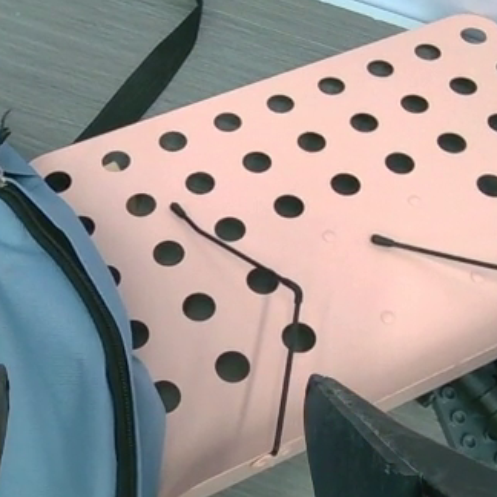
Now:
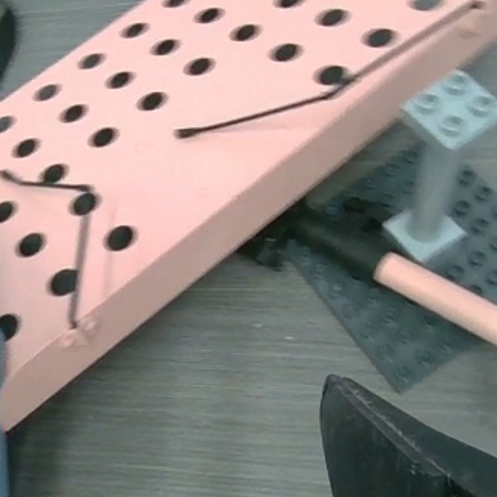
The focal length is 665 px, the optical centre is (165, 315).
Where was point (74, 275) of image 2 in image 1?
[245, 363]
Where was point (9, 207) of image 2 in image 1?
[177, 251]
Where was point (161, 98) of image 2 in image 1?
[355, 184]
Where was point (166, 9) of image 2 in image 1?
[368, 75]
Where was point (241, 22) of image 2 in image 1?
[448, 127]
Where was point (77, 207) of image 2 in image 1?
[254, 282]
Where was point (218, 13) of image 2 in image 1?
[424, 104]
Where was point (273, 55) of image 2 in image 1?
[479, 184]
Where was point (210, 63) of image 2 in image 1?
[411, 163]
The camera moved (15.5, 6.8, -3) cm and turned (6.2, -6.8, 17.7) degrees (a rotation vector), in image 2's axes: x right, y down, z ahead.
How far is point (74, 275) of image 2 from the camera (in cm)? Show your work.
Match in image 1: (245, 363)
Lens distortion: small
Corrected for the turn = (245, 363) rotated by (-6.2, 6.8, -17.7) degrees = (349, 397)
Parallax in x = 349 - 74 = 275 px
Pixels from centre = 349 - 165 = 184 px
Depth = (focal length * move right - pixels from centre * move ahead) / parallax = (665 * 15.5 - 184 * (-3)) / 275 = (10307.5 - (-552)) / 275 = 10859.5 / 275 = 39.5 cm
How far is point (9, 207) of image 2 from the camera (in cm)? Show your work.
Match in image 1: (177, 251)
Lens distortion: small
Corrected for the turn = (177, 251) rotated by (-6.2, 6.8, -17.7) degrees = (246, 309)
Parallax in x = 246 - 9 = 237 px
Pixels from centre = 246 - 165 = 81 px
Depth = (focal length * move right - pixels from centre * move ahead) / parallax = (665 * 15.5 - 81 * (-3)) / 237 = (10307.5 - (-243)) / 237 = 10550.5 / 237 = 44.5 cm
